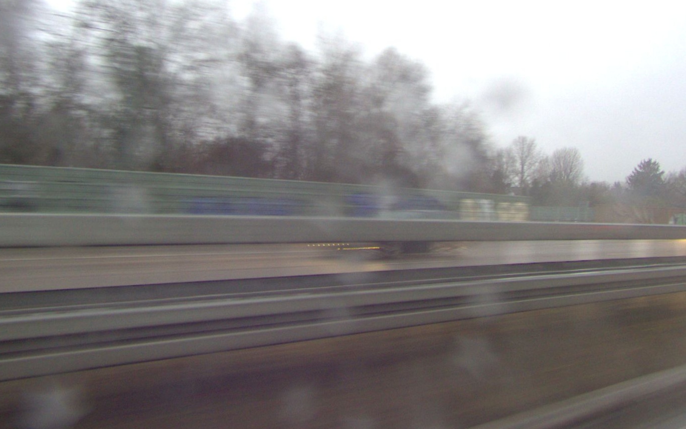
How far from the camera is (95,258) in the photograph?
9.00ft

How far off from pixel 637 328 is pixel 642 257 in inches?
86.6

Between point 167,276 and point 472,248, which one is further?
point 472,248

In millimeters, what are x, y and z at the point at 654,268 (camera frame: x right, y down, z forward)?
(3946, 657, 6704)

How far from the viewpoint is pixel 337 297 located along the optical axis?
3630 mm

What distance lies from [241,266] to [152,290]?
2.44 ft

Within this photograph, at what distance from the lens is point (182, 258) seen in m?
3.09

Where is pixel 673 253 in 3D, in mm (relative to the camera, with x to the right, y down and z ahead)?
(5449, 626, 8778)

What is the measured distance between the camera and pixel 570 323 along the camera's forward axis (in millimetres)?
6404

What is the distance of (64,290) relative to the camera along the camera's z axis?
3179 mm

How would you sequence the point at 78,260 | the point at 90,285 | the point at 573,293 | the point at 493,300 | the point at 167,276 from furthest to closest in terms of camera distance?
the point at 573,293
the point at 493,300
the point at 167,276
the point at 90,285
the point at 78,260

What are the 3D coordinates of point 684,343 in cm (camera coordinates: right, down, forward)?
(374, 137, 584)

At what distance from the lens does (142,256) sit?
2.92 m

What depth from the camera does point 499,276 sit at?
5580 millimetres

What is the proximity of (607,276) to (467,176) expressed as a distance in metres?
29.1

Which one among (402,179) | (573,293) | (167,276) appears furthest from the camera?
(402,179)

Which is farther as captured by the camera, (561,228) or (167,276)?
(561,228)

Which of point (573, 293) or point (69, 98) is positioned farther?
point (69, 98)

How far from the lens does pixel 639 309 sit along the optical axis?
7.39 m

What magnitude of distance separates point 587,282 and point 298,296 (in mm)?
3517

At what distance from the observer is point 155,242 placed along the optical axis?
2948 millimetres

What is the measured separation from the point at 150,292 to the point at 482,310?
2819mm

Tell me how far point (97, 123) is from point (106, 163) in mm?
1662
